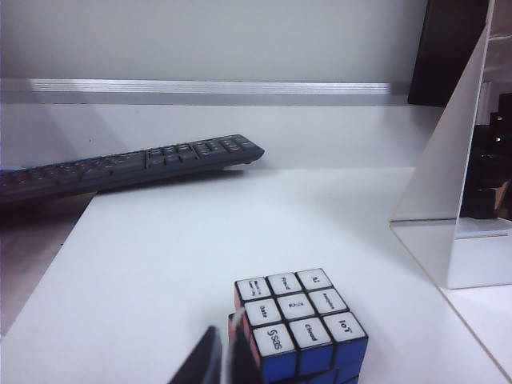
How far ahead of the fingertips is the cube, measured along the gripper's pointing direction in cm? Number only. 6.5
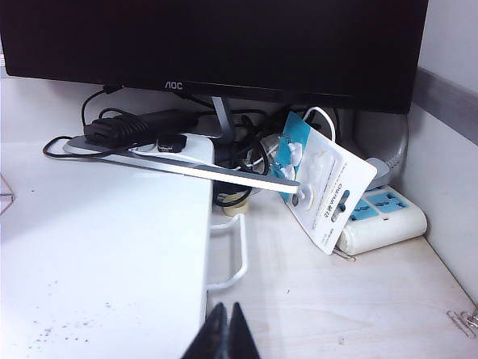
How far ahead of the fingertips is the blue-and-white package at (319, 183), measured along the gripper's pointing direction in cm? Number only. 27.2
